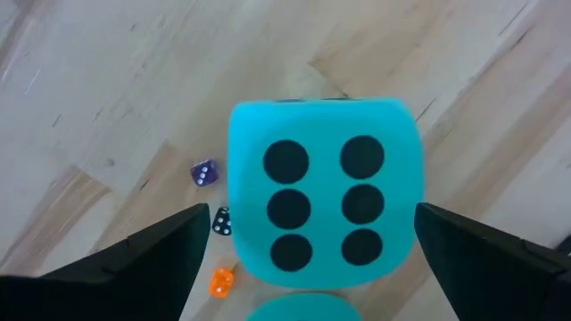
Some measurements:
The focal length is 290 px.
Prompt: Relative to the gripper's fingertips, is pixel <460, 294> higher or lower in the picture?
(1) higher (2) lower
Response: (2) lower

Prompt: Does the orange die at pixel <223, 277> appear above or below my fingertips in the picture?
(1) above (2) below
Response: (2) below

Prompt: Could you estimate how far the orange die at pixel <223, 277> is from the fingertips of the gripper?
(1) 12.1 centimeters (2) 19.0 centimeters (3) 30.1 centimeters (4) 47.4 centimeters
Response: (1) 12.1 centimeters

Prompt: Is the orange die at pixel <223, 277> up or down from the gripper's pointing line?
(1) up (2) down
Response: (2) down

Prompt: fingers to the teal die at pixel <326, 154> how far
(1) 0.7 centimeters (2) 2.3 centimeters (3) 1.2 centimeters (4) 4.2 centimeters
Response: (2) 2.3 centimeters

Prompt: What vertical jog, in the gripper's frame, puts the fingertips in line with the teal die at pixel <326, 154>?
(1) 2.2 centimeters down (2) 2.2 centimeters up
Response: (2) 2.2 centimeters up

